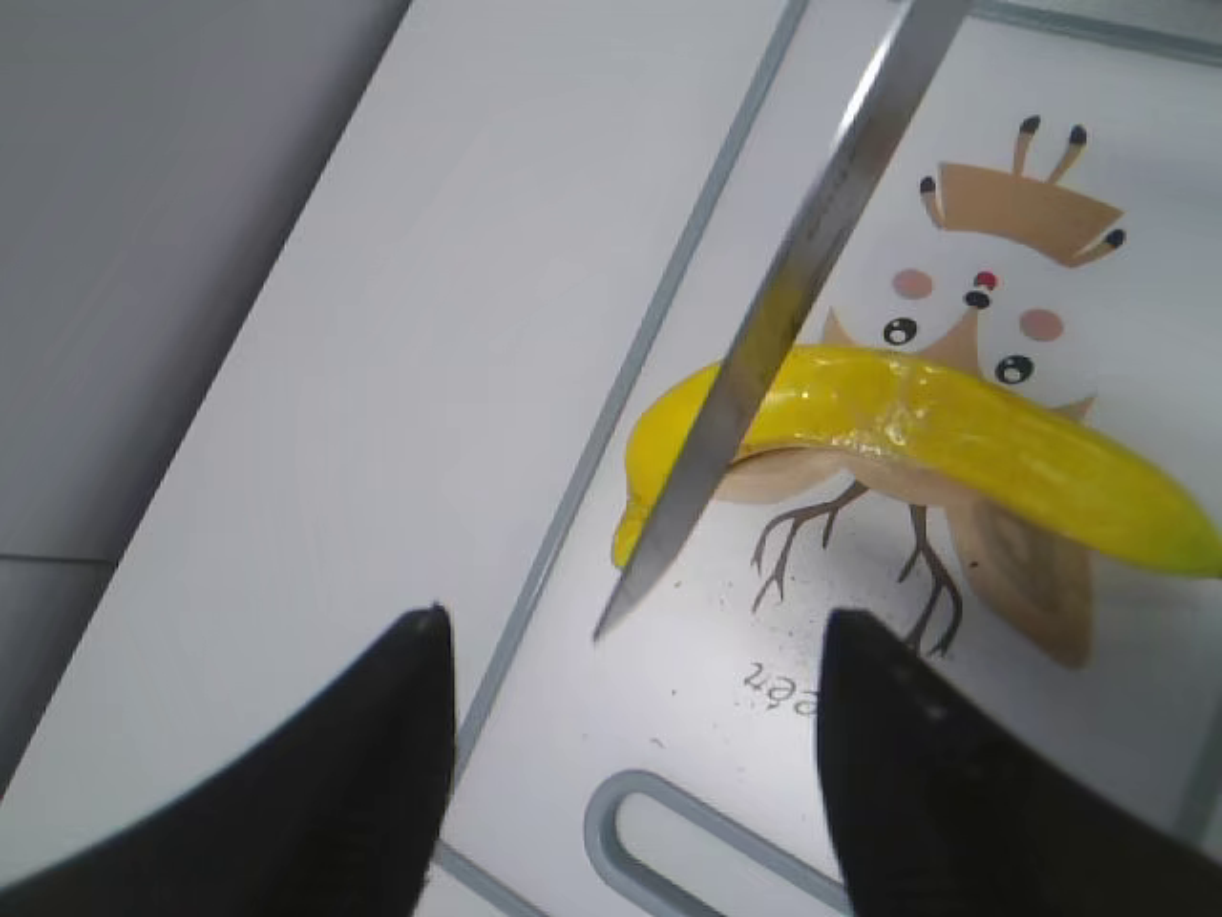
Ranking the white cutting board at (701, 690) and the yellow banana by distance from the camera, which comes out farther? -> the white cutting board
